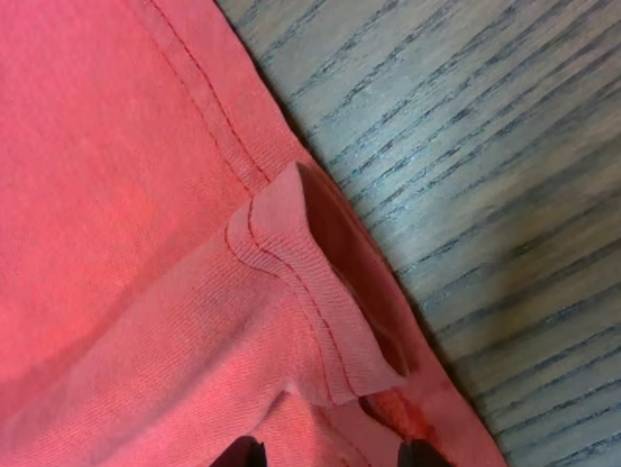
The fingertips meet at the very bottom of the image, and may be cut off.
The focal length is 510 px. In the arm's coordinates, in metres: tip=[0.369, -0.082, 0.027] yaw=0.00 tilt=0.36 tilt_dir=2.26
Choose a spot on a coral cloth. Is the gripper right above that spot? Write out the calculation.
Coral cloth: at (120, 302)
Going straight down, the gripper lands at: (357, 404)
Offset right in the image ≈ -0.070 m
Offset up in the image ≈ 0.021 m
Image right, in the arm's axes = (cos(yaw), sin(yaw)) = (cos(0.00), sin(0.00)) = (1.000, 0.000)
Image up, in the arm's axes = (-sin(yaw), cos(yaw)) = (0.000, 1.000)
Move = offset right · image right + offset up · image up = -0.070 · (1.000, 0.000) + 0.021 · (0.000, 1.000) = (-0.070, 0.021) m
Target = tip + move = (0.369, -0.082) + (-0.070, 0.021) = (0.299, -0.061) m
Length of the move = √((-0.070)² + 0.021²) = 0.073 m
Lined up (within 0.02 m)? 0.073 ≥ 0.02, so no
